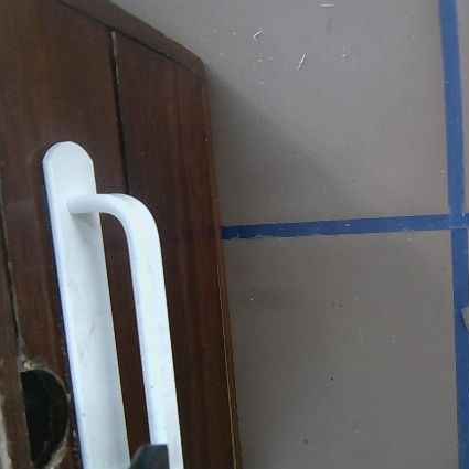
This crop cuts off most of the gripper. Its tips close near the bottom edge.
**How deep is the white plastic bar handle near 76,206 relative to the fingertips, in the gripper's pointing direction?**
4.5 cm.

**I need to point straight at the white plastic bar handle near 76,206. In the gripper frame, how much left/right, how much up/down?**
Left by 9.2 cm and up by 7.7 cm.

